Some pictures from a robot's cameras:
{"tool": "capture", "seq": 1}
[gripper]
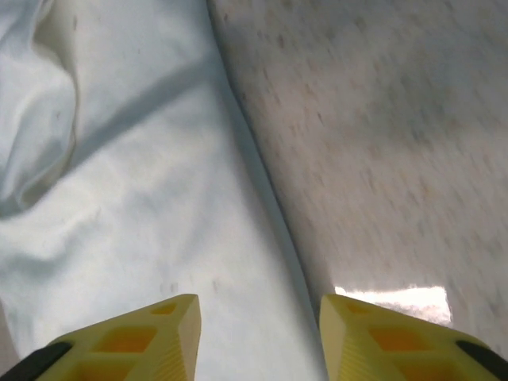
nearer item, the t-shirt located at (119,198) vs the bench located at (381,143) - the bench
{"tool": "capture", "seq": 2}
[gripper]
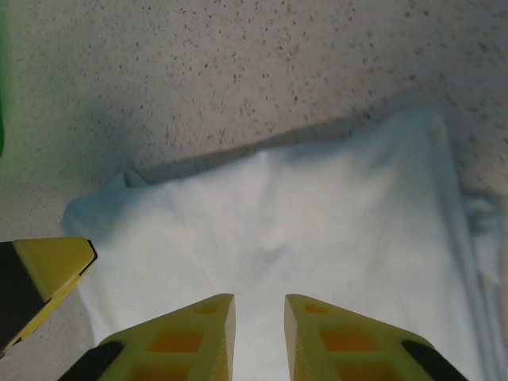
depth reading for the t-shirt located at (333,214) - 182mm
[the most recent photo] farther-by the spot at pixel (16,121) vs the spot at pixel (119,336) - 313mm
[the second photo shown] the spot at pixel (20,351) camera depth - 418mm
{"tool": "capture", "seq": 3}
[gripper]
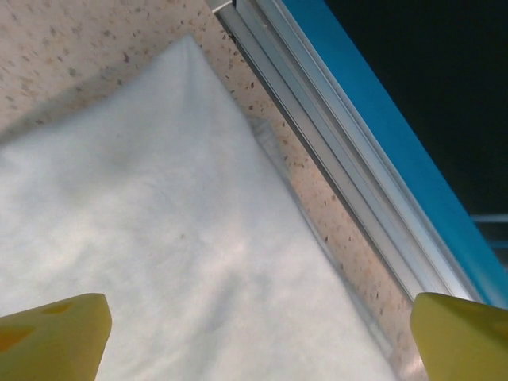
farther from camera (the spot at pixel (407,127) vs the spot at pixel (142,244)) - the spot at pixel (407,127)
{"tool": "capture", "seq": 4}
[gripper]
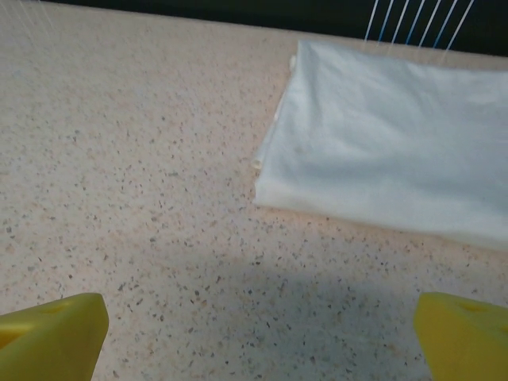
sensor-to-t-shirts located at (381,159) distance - 250mm
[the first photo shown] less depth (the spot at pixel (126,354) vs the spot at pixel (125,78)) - the spot at pixel (126,354)
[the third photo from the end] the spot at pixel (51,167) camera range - 344mm
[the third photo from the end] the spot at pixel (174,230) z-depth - 230mm
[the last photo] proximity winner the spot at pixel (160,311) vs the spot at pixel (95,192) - the spot at pixel (160,311)
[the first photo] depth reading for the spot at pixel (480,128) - 107mm
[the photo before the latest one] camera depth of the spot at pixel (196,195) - 160mm
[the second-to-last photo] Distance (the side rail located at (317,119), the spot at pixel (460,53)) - 72mm
